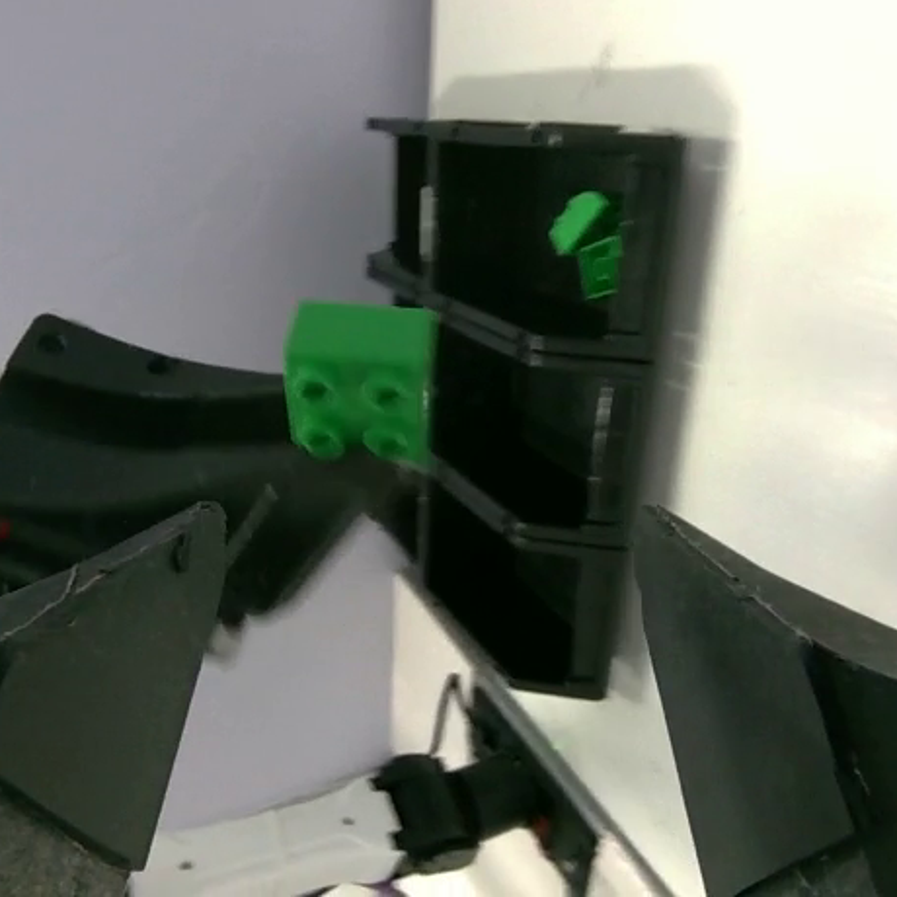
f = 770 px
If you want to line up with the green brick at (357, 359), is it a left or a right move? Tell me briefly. Left for the green brick at (357, 359).
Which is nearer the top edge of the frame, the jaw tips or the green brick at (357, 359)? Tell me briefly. The green brick at (357, 359) is nearer the top of the frame than the jaw tips.
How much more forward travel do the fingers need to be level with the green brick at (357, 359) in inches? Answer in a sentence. That'd be 1.4 inches.
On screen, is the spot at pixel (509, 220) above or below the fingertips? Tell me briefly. In the image, the spot at pixel (509, 220) is above the fingertips.
